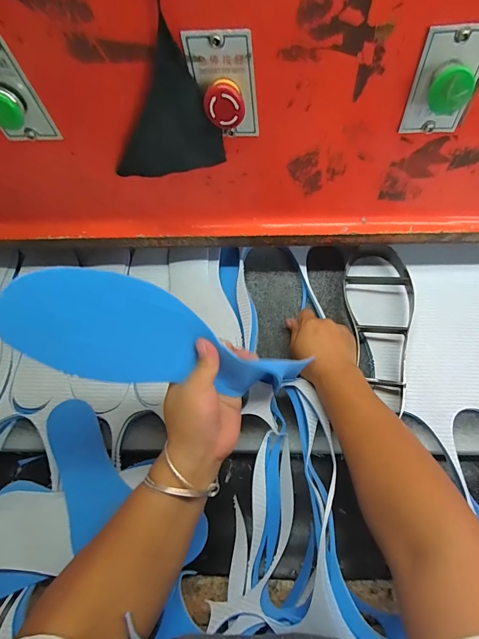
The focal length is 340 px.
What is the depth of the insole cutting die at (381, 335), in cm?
48.0
